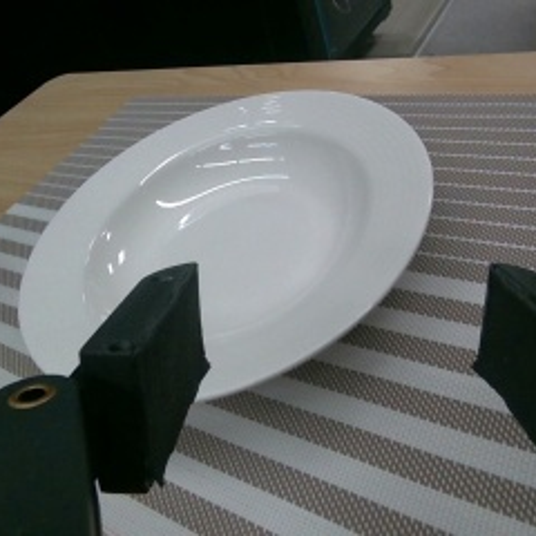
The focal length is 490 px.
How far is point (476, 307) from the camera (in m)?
0.207
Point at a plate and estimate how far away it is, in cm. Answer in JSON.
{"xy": [273, 190], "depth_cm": 28.5}
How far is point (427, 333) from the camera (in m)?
0.205
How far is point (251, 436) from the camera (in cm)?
19.7
